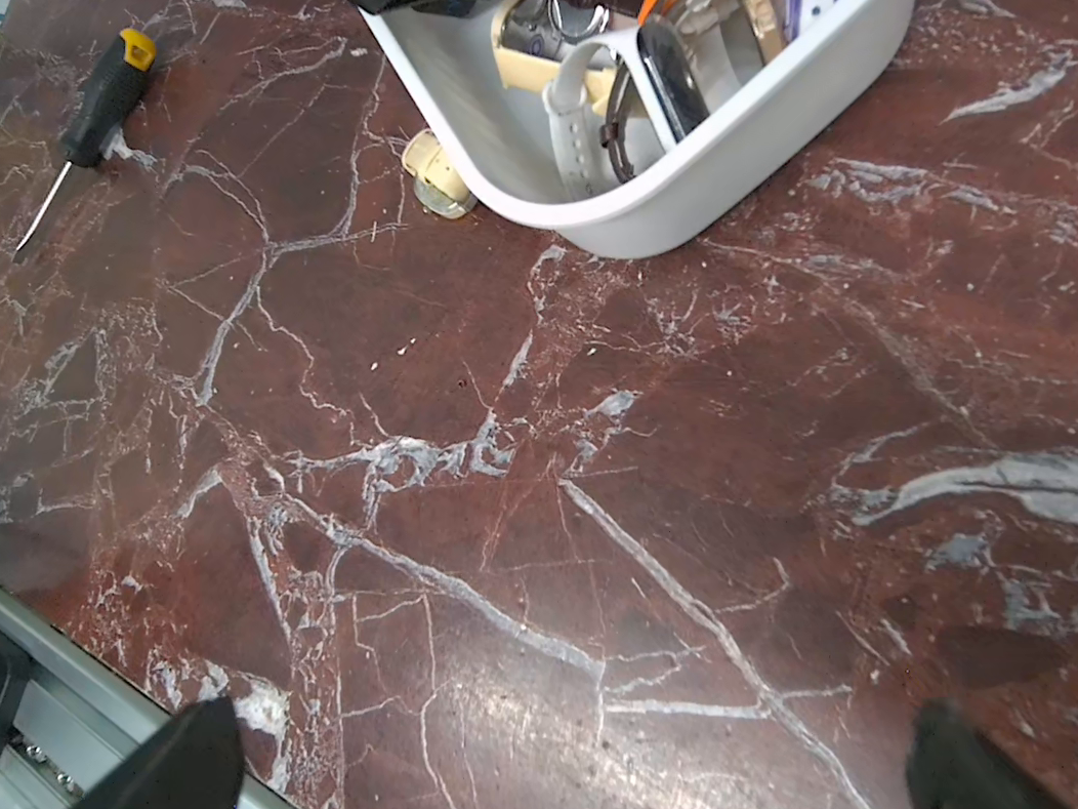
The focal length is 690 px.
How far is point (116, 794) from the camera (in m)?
0.076
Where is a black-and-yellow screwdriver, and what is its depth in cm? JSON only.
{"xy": [116, 85], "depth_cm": 42.2}
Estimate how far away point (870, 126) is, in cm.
23.2
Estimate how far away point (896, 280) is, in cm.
21.6
